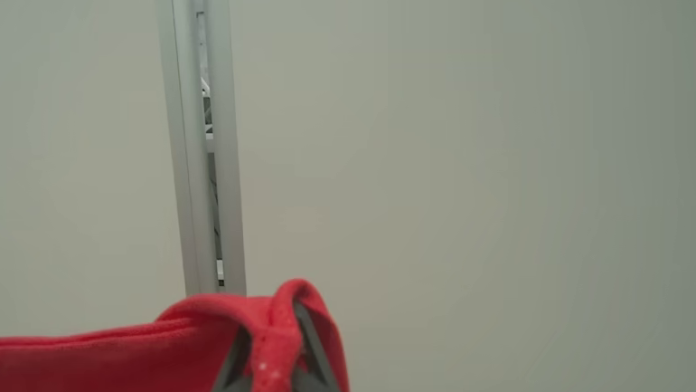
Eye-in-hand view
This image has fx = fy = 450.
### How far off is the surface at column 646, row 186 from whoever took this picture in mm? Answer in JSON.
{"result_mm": 424}

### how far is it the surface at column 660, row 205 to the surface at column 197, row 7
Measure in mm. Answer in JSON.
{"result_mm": 473}

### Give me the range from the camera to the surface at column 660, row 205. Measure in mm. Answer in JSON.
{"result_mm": 421}

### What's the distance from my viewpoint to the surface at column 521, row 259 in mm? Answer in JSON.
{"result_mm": 447}

